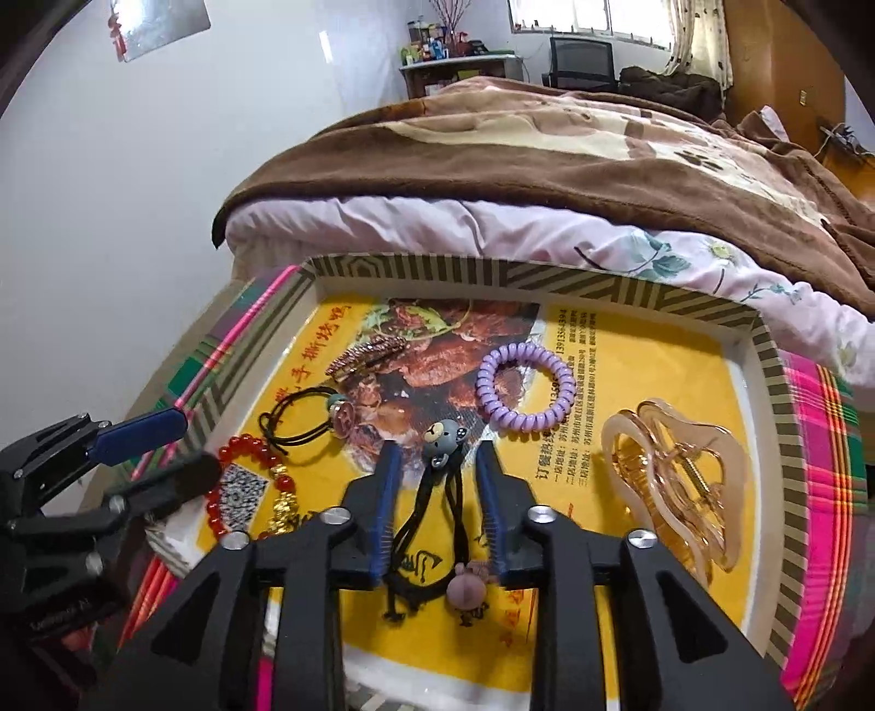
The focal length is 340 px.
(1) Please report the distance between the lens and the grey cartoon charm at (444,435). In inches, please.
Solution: 5.9 in.
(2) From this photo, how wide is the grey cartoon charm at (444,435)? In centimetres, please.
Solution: 2.2 cm.
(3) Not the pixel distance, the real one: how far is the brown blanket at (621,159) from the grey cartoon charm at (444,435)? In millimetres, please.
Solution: 640 mm.
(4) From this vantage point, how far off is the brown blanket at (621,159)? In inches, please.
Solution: 18.7 in.
